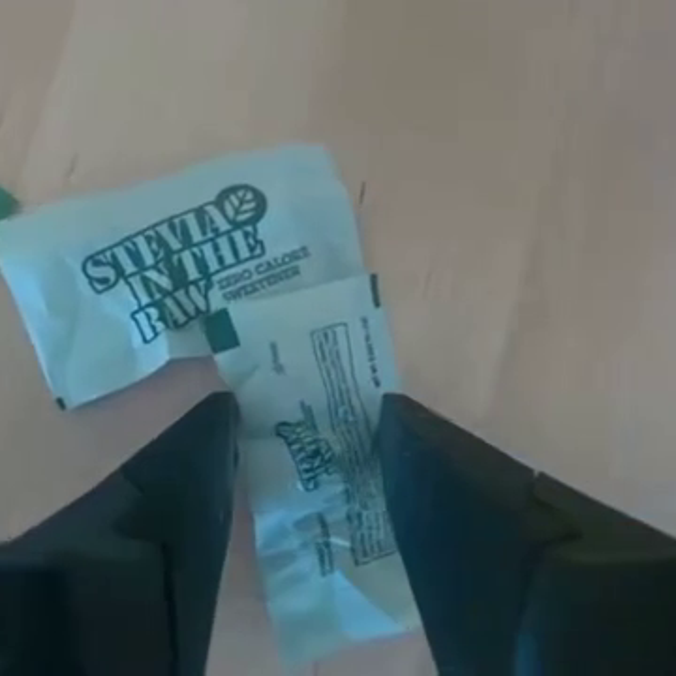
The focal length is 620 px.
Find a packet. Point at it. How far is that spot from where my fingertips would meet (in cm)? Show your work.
Where the fingertips would meet: at (308, 441), depth ≈ 10.9 cm
Packet: at (318, 477), depth ≈ 11.0 cm
Forward = object depth − fingertip depth = 11.0 − 10.9 = 0.1 cm
Right of the fingertips ≈ 0.2 cm
Down from the fingertips ≈ 0.7 cm
Straight-line distance = √(forward² + right² + down²) = √(0.1² + 0.2² + 0.7²) = 0.7 cm
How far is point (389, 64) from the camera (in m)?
0.114
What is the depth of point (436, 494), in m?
0.082
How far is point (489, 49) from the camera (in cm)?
11.6
